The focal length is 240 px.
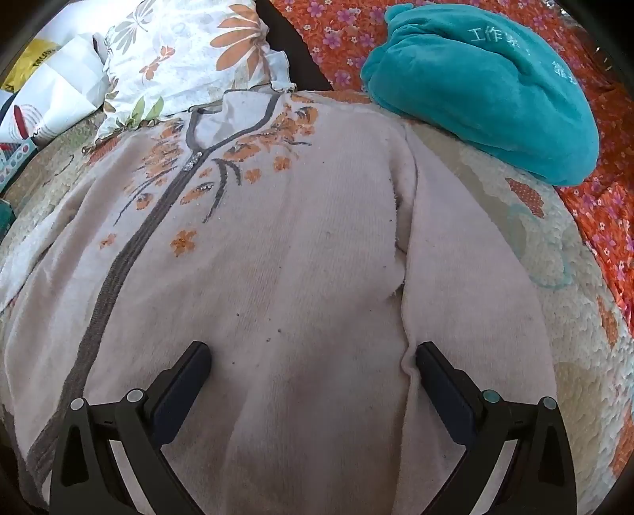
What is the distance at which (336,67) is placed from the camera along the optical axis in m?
0.258
